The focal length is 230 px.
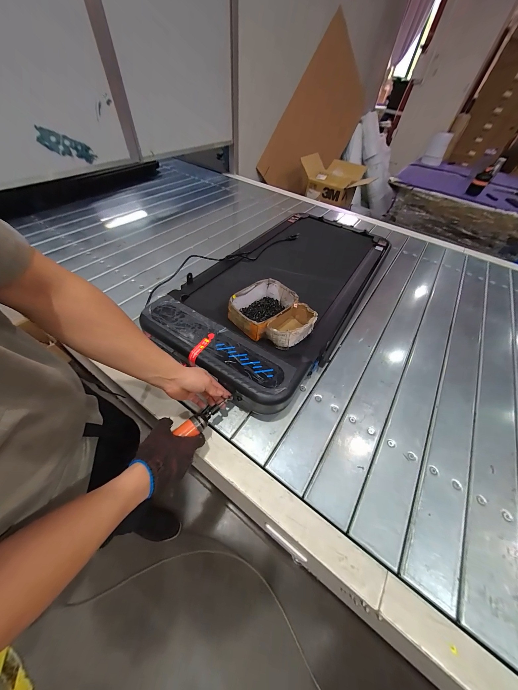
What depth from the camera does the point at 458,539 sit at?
464 mm

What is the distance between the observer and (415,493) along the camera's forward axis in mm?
511

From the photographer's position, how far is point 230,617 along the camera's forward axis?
889 mm

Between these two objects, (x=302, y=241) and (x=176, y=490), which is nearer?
(x=176, y=490)

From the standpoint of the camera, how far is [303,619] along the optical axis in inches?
35.47

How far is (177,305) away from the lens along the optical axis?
66.9 cm

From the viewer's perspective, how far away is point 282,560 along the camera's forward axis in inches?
38.67

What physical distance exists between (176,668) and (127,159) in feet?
7.593

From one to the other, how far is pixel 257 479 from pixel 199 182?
225.0 cm

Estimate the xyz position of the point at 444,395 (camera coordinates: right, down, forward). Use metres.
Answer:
(0.565, 0.152, 0.690)

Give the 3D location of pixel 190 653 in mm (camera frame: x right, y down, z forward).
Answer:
(-254, 1148, 845)

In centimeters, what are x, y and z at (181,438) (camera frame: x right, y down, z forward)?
(-15.3, 18.5, 45.1)

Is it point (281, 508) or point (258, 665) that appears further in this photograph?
point (258, 665)

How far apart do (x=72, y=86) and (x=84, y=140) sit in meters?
0.193

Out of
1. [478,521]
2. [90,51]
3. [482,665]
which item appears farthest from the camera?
[90,51]

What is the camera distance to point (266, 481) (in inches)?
19.61

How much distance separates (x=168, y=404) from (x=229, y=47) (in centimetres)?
220.1

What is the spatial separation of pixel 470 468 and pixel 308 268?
1.085 metres

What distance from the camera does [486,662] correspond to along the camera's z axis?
36.8 cm

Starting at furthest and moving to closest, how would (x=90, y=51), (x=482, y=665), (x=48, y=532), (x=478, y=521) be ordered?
(x=90, y=51)
(x=478, y=521)
(x=482, y=665)
(x=48, y=532)

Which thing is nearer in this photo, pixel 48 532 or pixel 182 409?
pixel 48 532

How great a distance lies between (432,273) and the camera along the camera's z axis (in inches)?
50.07

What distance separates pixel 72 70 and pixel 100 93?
0.109 m
